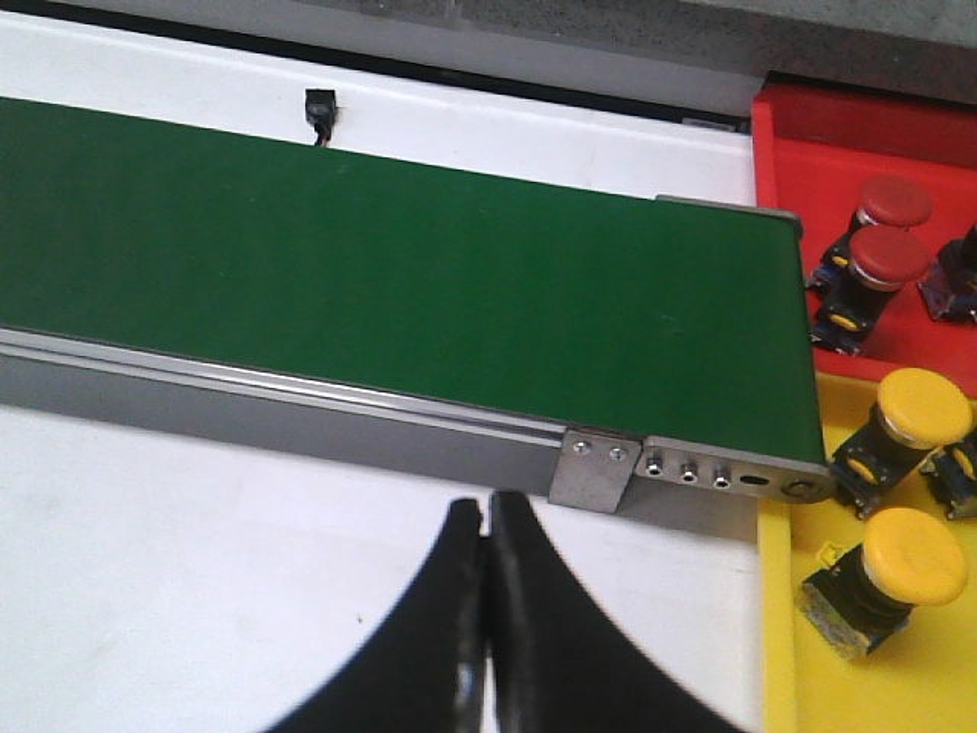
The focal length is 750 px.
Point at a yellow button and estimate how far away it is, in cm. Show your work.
Pixel: (913, 558)
Endpoints: (863, 555), (964, 555)
Apparent size = 964 - 863 = 101 px
Physical size ~ 3.7 cm
Depth = focal length * physical size / apparent size = 750 * 3.7 / 101 = 27.5 cm
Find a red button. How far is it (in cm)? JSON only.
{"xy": [896, 202], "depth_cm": 40.1}
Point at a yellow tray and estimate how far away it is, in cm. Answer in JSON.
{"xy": [913, 686], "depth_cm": 32.6}
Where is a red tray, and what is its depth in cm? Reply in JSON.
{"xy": [822, 141], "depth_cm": 54.4}
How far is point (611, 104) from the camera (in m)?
0.565
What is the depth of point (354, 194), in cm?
39.1
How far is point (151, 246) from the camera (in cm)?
36.2
